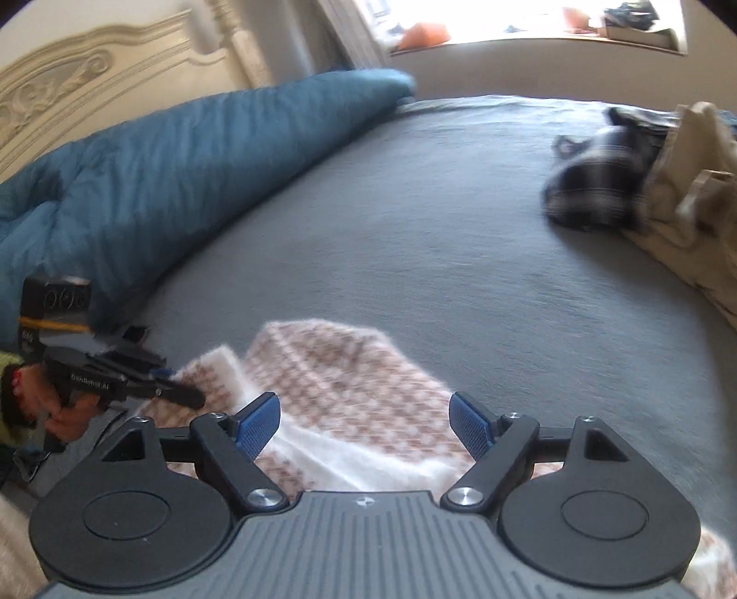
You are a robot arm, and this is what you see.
Of the spot at (239, 236) and the spot at (363, 37), the one with the larger depth is the spot at (363, 37).
Of the spot at (219, 47) and the spot at (106, 154), the camera is farther from the spot at (219, 47).
Checking the spot at (474, 478) against the spot at (394, 149), the farther from the camera turns out to be the spot at (394, 149).
The camera sees the spot at (285, 84) at a depth of 68 cm.
The real-world distance between the spot at (363, 37) and the spot at (474, 478) is approximately 165 cm.
